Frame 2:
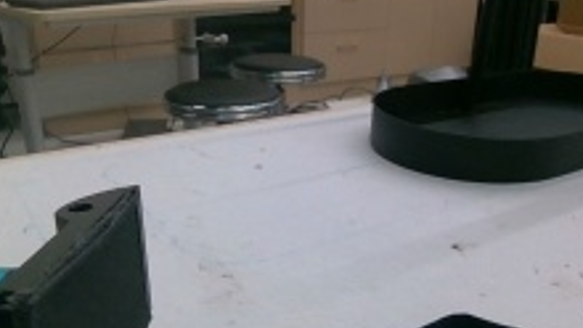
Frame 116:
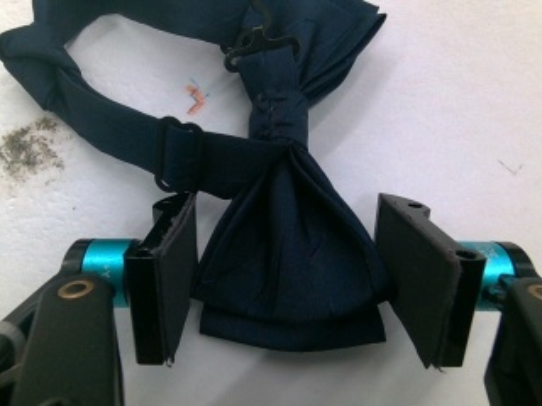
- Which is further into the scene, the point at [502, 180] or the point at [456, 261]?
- the point at [502, 180]
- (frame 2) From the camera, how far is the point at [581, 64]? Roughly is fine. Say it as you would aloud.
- seven feet
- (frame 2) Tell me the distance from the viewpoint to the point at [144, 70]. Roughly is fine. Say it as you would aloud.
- seven feet
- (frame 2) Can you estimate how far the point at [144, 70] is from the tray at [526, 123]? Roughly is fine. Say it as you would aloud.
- six feet
